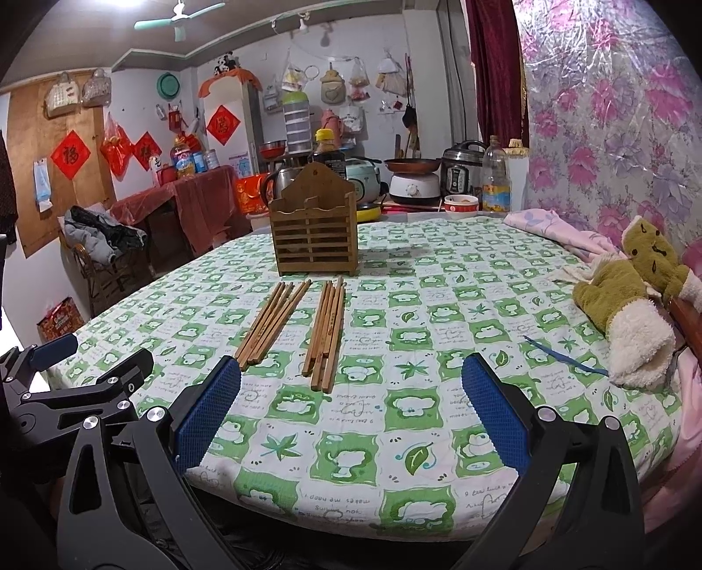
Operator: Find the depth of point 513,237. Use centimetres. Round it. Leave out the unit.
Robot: 60
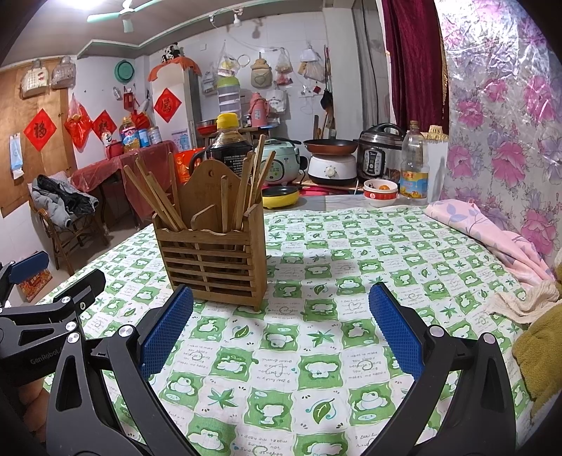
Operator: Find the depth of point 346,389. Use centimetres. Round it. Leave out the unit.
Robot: 16
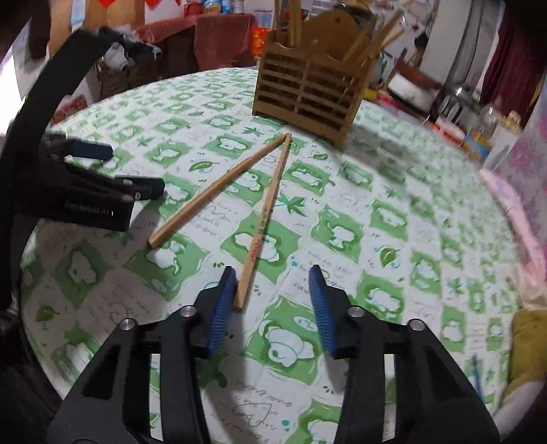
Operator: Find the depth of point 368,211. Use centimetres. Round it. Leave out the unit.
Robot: 19
